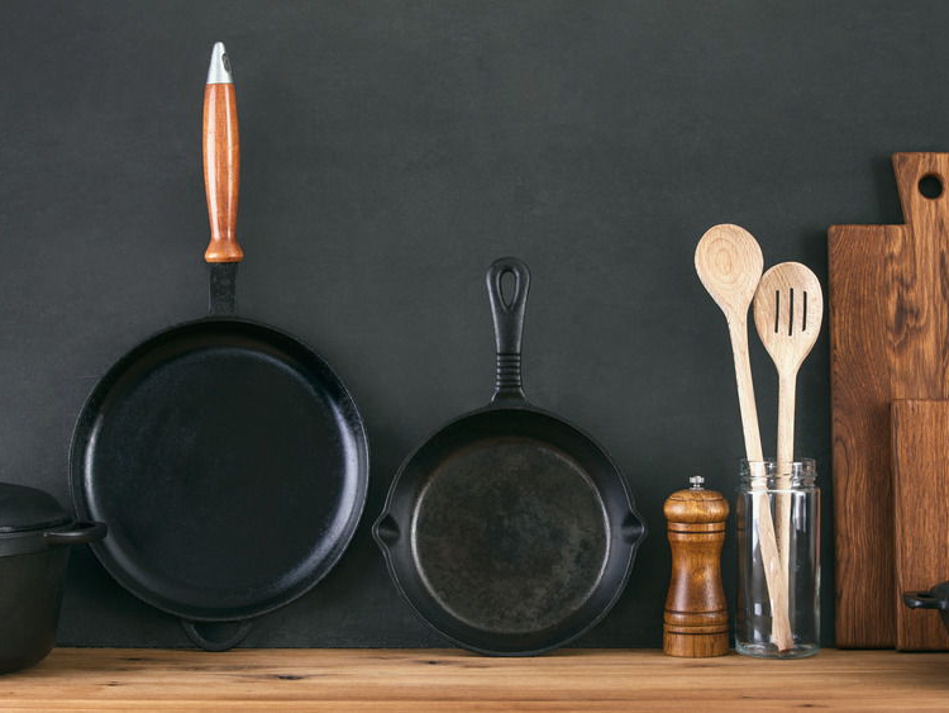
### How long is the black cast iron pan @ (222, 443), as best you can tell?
I'd guess 0.496 metres.

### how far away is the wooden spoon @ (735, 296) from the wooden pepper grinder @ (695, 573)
Around 0.223 metres.

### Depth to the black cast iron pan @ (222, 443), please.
Depth: 1.229 metres.

